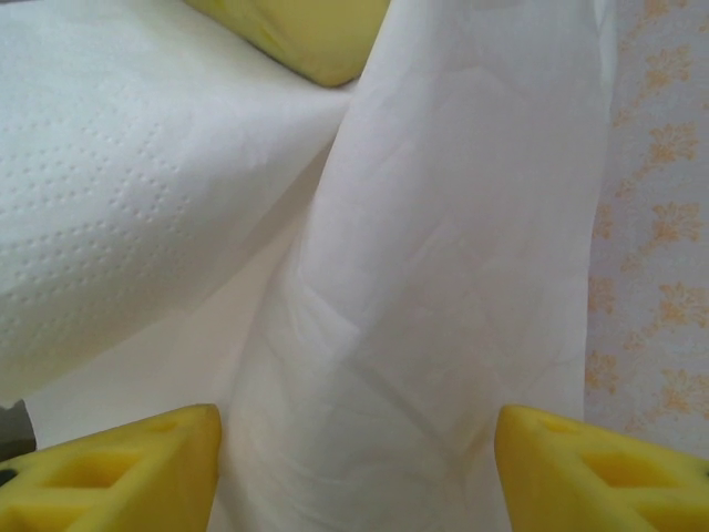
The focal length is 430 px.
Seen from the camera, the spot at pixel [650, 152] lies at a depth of 51.5 cm.
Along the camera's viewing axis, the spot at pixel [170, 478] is 6.9 cm out.
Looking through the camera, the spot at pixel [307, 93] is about 7.5 cm away.
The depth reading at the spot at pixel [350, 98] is 7.6 cm.
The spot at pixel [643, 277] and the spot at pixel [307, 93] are 55.3 cm apart.
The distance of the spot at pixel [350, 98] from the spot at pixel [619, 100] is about 60.8 cm.
